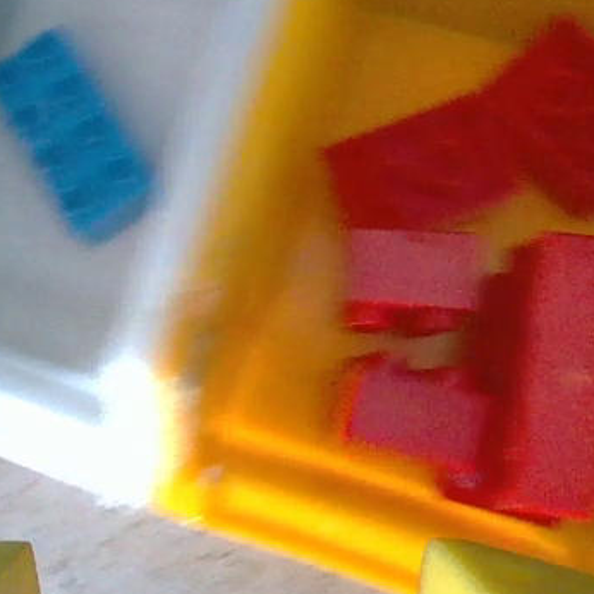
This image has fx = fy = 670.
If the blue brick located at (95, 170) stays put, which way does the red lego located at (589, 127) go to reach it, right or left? left
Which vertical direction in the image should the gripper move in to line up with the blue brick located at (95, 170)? up
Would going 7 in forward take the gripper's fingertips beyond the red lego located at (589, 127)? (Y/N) Y
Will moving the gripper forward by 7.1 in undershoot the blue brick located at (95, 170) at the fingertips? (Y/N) N
